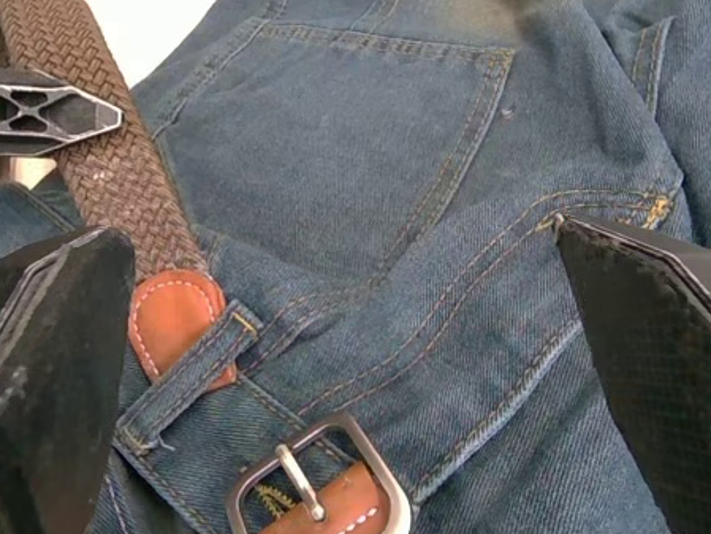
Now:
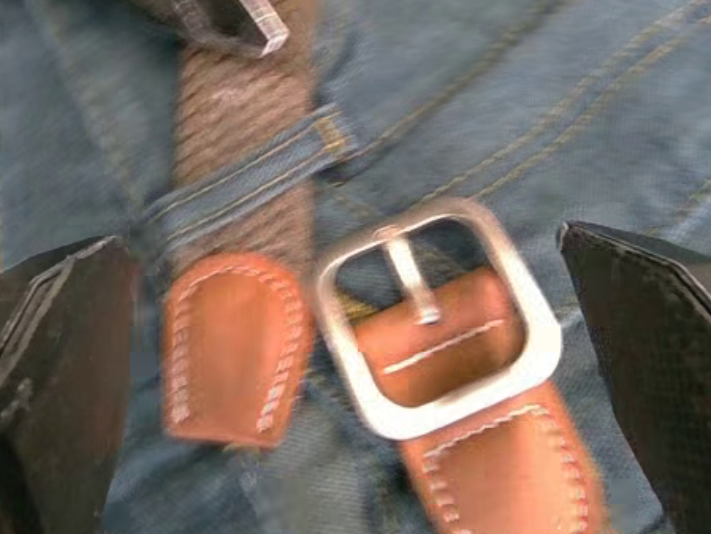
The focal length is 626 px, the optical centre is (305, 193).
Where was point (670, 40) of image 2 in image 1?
[503, 253]
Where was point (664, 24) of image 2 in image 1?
[498, 241]
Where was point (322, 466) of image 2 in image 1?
out of view
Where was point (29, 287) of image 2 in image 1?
on the gripper
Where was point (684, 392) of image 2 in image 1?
on the gripper
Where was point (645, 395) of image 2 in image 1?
on the gripper
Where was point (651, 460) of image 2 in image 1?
on the gripper
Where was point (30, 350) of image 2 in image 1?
on the gripper
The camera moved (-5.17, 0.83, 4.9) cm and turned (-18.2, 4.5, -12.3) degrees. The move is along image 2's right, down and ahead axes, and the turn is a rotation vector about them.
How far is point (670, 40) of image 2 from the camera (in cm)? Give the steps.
In image 1: (503, 253)
Lens distortion: small
Without the rotation = (503, 253) rotated by (18.2, -4.5, 12.3) degrees = (456, 90)
Disparity in x = 456 - 670 = -214 px
Pixels from centre = 456 - 305 = 151 px
Depth = (focal length * move right - pixels from centre * move ahead) / disparity = (626 * (-5.17) - 151 * 4.9) / (-214) = (-3236.42 - 739.9) / (-214) = -3976.32 / (-214) = 18.6 cm
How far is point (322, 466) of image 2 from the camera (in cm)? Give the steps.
In image 1: out of view, so can't triangulate
Depth by eye ~ 12.7 cm
